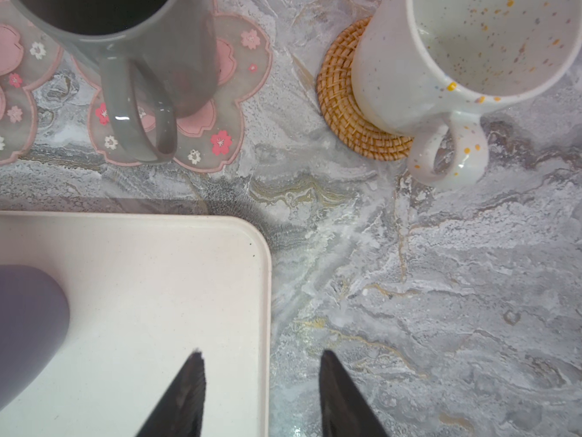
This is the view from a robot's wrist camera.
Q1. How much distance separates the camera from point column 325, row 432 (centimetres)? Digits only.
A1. 9

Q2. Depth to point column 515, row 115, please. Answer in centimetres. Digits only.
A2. 26

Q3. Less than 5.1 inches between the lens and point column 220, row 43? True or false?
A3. False

